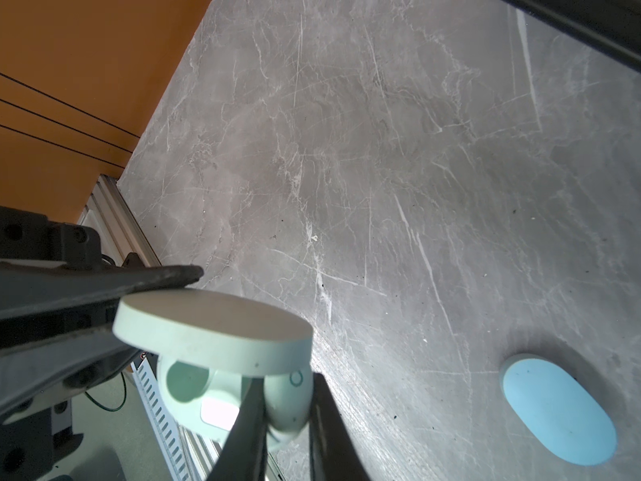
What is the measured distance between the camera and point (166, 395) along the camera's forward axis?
0.315 feet

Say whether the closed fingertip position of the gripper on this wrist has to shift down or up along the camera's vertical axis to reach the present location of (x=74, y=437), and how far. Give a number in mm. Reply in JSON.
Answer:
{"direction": "down", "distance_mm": 37}

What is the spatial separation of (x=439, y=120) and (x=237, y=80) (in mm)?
281

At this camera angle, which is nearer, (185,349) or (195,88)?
(185,349)

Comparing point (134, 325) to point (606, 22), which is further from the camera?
point (606, 22)

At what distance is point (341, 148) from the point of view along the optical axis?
0.297 metres

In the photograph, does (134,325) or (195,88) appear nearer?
(134,325)

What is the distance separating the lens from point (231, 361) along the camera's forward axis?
61 millimetres

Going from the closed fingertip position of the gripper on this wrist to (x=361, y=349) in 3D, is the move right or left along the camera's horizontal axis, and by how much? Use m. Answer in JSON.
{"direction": "right", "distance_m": 0.050}

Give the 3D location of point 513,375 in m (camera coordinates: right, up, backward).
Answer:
(0.129, -0.085, -0.202)

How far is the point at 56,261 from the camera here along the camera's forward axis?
106 mm

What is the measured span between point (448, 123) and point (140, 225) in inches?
18.55

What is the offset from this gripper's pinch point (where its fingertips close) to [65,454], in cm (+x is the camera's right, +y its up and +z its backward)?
(-9.9, -4.0, -1.3)

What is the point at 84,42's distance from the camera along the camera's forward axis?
1.234ft

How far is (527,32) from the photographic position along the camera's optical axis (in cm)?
24.2

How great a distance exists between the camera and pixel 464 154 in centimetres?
25.1

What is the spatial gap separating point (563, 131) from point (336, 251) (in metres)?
0.199

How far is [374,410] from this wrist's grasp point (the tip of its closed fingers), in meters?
0.198

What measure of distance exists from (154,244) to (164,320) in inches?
16.63

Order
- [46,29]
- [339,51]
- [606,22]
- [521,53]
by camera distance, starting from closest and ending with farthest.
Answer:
[606,22] < [521,53] < [339,51] < [46,29]

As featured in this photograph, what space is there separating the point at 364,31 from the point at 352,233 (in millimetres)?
212

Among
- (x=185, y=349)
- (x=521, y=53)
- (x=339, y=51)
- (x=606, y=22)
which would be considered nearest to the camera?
(x=185, y=349)

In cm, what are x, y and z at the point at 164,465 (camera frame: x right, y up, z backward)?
(-21.4, -28.6, -35.1)

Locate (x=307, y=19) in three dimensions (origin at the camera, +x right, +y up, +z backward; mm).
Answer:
(-18, 264, -336)

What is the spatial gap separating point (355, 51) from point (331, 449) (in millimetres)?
344

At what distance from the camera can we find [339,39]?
313mm

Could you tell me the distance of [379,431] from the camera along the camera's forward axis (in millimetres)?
254
